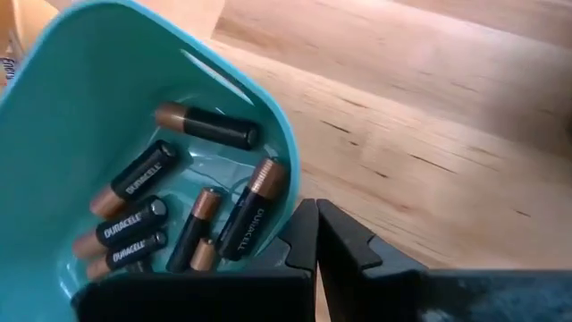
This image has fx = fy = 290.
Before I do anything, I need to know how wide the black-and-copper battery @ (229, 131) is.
About 1.2 cm, judging by the image.
